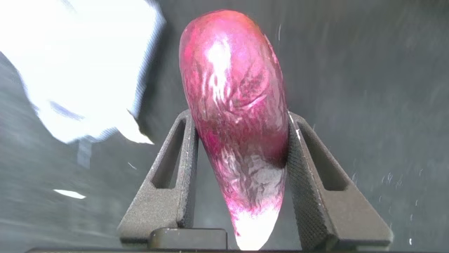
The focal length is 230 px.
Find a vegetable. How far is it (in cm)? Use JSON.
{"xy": [235, 133], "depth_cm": 9.7}
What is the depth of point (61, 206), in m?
0.238
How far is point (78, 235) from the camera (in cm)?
24.9
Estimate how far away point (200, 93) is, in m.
0.092
